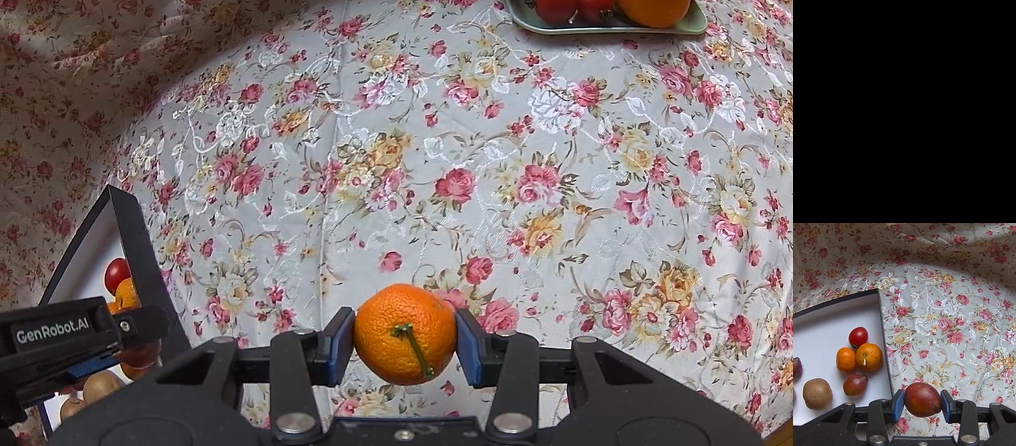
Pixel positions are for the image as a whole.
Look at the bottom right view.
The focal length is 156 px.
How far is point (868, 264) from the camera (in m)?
0.317
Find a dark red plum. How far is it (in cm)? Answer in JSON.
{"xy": [855, 385], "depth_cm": 20.8}
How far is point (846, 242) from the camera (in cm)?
26.6
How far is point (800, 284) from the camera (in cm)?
27.4
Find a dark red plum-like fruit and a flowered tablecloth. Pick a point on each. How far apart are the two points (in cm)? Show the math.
Dark red plum-like fruit: pixel (923, 399), depth ≈ 13.4 cm
Flowered tablecloth: pixel (964, 346), depth ≈ 26.8 cm
Offset in the image plane ≈ 9.1 cm
Depth offset = 26.8 - 13.4 = 13.4 cm
Total distance = √(offset in the image plane² + depth offset²) = √(9.1² + 13.4²) = 16.2 cm
